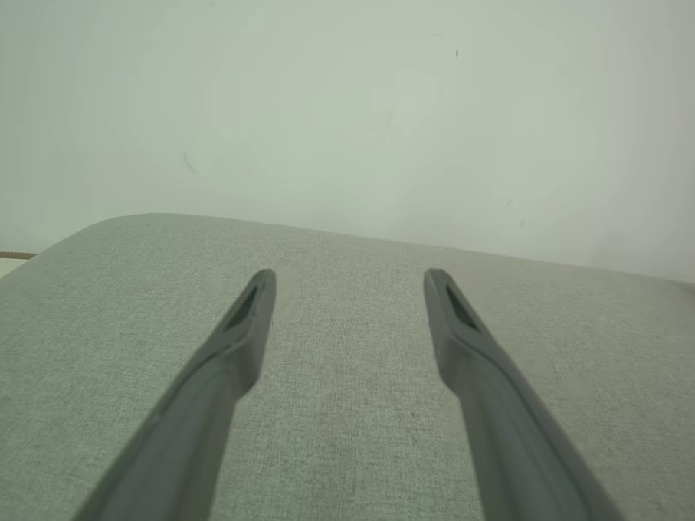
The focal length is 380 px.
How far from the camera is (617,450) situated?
22.7 centimetres

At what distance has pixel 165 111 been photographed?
21.51 inches

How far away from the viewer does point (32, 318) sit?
0.269m

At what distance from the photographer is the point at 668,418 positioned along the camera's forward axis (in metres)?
0.251

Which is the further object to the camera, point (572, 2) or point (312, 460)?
point (572, 2)

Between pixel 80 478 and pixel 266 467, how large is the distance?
90 millimetres

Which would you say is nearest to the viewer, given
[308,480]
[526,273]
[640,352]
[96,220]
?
[308,480]

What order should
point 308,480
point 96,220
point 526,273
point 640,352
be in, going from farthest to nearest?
1. point 96,220
2. point 526,273
3. point 640,352
4. point 308,480

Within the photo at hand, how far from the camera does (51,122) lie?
55.1 cm

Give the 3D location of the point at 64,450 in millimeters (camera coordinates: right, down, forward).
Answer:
(-146, 98, 188)

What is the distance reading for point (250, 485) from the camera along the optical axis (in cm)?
18.7

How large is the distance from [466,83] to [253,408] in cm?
51.7

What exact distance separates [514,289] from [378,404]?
220 mm

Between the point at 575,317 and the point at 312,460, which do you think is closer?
the point at 312,460

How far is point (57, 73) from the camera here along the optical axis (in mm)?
522

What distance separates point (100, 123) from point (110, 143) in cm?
3.2

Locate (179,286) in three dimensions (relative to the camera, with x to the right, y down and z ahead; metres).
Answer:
(-0.143, 0.022, 0.314)

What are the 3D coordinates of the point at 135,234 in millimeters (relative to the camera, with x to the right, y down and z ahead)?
(-232, -28, 400)

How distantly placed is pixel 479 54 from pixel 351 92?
0.190m

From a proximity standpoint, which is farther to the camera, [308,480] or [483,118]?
[483,118]

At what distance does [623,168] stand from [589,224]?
99mm

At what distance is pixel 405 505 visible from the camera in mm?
187

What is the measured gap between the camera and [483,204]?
1.989 feet
